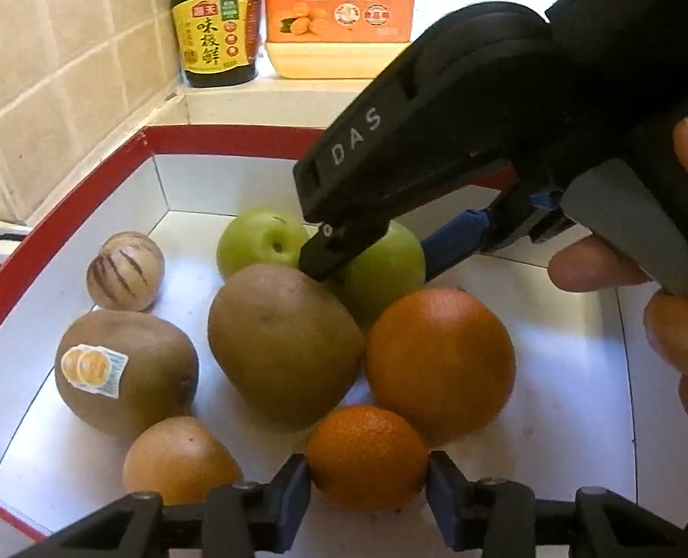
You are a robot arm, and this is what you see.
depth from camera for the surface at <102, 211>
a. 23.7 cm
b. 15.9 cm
a
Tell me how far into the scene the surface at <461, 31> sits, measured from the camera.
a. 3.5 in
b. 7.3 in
a
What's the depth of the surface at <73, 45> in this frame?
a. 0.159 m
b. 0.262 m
b
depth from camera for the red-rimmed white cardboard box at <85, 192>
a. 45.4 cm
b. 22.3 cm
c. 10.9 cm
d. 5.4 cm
b
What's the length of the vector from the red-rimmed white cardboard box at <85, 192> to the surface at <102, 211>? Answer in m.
0.017 m
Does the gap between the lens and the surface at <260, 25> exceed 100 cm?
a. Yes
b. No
b
